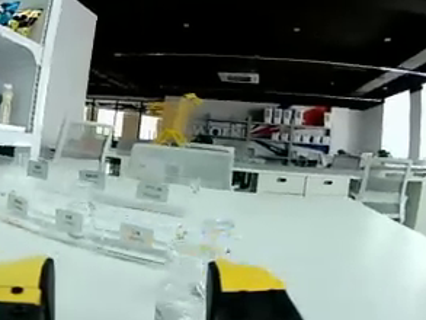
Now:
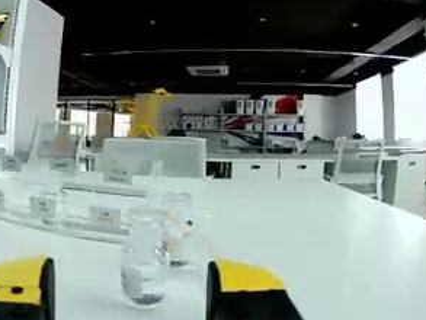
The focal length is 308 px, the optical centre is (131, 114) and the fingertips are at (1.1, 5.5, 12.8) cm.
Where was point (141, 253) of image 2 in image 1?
[180, 289]
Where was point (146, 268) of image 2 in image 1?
[182, 303]
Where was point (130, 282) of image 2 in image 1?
[164, 318]
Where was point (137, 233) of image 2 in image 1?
[177, 268]
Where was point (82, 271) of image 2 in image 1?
[110, 295]
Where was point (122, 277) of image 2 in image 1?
[157, 312]
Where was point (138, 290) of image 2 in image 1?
out of view
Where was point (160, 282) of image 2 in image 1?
[196, 319]
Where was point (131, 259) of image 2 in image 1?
[168, 294]
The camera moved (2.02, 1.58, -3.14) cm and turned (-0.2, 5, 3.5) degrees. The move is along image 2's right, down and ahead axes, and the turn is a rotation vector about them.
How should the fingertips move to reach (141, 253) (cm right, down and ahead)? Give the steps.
Match in image 1: (180, 289)
Lens distortion: too large to triangulate
Depth by eye ≈ 24.8 cm
Right of the camera ≈ 0.9 cm
Down from the camera ≈ 12.1 cm
From the fingertips = (right, down, depth) − fingertips = (0.9, 12.1, 24.8) − (1.1, 5.5, 12.8) = (-0.2, 6.6, 12.0) cm
If I closed now, would that point be between the fingertips? no
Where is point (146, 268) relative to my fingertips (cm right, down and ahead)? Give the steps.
Match in image 1: (182, 303)
Lens distortion: too large to triangulate
Depth by eye ≈ 24.3 cm
Right of the camera ≈ 1.2 cm
Down from the camera ≈ 13.4 cm
From the fingertips = (right, down, depth) − fingertips = (1.2, 13.4, 24.3) − (1.1, 5.5, 12.8) = (0.1, 7.9, 11.5) cm
If I closed now, would that point be between the fingertips? no
